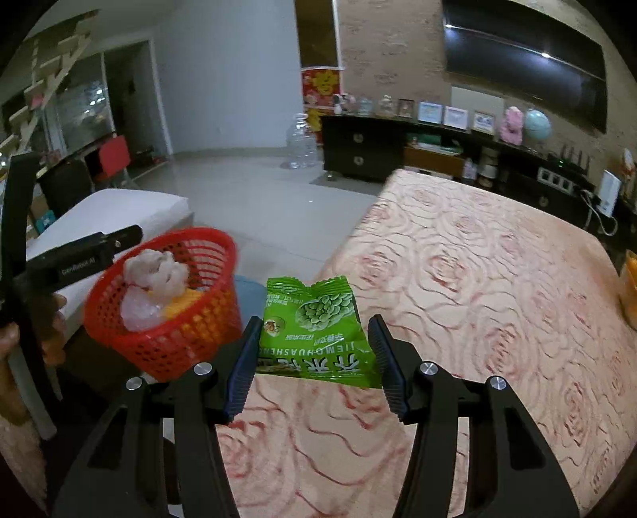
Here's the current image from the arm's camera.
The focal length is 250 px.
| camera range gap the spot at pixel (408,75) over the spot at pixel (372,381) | 44 inches |
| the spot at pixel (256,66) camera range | 64 inches |
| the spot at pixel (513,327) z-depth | 8 inches |
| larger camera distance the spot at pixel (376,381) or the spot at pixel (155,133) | the spot at pixel (155,133) |
